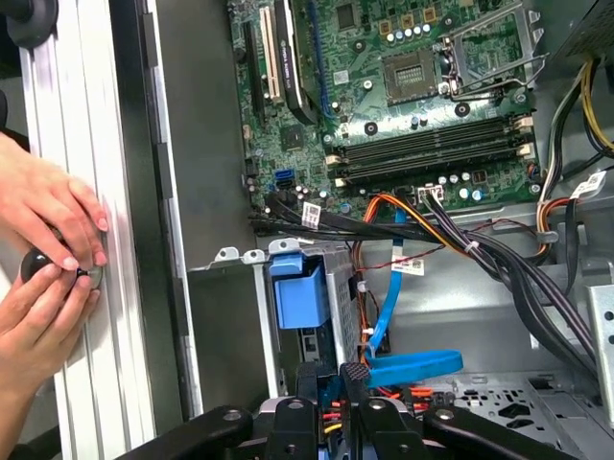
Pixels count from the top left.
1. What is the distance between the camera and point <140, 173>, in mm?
209 millimetres
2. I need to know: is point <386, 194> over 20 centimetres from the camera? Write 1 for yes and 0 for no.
1
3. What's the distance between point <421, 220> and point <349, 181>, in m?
0.073 metres
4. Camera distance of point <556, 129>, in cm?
28.7 centimetres
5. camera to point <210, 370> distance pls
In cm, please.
24.9 centimetres
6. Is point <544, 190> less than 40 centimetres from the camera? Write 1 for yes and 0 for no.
1
